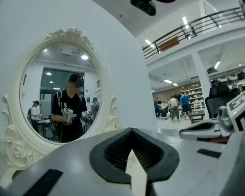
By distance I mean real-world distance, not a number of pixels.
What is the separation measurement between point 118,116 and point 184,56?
2.632m

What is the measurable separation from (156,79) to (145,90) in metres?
3.499

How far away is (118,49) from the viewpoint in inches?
23.00

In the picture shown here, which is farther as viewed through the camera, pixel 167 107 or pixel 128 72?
pixel 167 107

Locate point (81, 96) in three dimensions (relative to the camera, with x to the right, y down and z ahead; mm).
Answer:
(-227, -5, 383)

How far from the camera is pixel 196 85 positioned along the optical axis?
365.7cm

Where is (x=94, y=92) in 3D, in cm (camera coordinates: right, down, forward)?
(-17.0, -3.3, 43.5)

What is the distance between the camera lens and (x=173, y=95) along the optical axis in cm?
448.5

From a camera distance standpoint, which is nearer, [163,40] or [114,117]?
[114,117]

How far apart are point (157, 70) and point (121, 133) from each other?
129.52 inches

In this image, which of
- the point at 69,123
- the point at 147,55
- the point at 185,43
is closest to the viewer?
the point at 69,123

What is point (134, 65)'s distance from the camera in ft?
2.324

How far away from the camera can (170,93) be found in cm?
460.1

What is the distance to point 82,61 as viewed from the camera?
1.306 ft

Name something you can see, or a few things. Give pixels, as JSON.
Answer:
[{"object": "mirror", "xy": [62, 101]}]

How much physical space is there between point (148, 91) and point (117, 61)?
0.487 metres

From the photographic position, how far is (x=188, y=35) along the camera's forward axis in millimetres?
1425

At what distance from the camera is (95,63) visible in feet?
1.437
